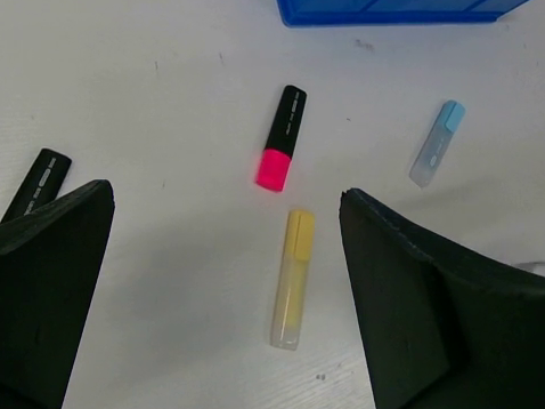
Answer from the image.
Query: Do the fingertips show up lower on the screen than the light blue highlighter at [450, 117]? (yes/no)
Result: Yes.
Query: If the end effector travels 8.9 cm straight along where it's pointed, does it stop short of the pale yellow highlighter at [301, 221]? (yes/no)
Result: yes
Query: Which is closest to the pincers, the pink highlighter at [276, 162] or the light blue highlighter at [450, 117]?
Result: The fingertips lie closer to one of the pink highlighter at [276, 162] and the light blue highlighter at [450, 117]: the pink highlighter.
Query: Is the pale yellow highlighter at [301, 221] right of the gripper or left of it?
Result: In the photo, the pale yellow highlighter at [301, 221] is found to the right of the gripper.
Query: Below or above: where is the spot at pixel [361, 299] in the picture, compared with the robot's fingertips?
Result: In the picture, the spot at pixel [361, 299] is below the robot's fingertips.
